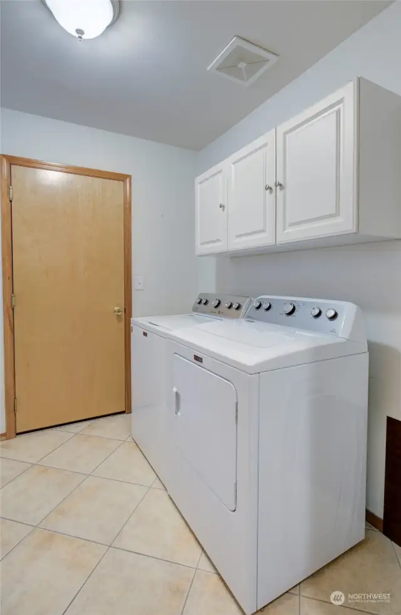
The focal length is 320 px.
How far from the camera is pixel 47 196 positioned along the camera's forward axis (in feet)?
7.74

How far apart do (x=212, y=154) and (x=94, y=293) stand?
1.56m

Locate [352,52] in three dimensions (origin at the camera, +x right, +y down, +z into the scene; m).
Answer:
(0.73, -1.23, 1.53)

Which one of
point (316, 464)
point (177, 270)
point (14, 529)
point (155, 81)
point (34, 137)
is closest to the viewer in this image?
point (316, 464)

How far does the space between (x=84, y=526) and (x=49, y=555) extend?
0.62 feet

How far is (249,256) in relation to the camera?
2.34 m

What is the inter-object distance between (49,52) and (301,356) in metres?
1.95

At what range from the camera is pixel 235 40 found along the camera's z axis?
5.05 ft

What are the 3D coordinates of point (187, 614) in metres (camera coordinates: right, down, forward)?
(-0.05, 1.07, 1.11)

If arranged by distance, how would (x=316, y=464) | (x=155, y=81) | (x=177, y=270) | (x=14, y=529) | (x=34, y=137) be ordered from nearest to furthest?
(x=316, y=464) → (x=14, y=529) → (x=155, y=81) → (x=34, y=137) → (x=177, y=270)

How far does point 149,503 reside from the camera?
167 cm

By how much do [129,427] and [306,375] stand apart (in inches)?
71.3

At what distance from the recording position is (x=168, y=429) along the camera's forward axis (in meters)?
1.64

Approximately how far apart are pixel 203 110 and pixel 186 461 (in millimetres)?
2231

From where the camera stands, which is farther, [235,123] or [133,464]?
[235,123]

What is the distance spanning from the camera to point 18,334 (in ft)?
7.62

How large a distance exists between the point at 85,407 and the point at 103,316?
764mm

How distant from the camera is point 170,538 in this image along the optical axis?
1441 mm

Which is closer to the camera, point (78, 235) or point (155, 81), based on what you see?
point (155, 81)

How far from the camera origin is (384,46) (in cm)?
139

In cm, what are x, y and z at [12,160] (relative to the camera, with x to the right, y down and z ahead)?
(-132, -103, 223)

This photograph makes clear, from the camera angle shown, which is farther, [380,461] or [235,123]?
[235,123]

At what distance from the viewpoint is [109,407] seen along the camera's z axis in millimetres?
2701
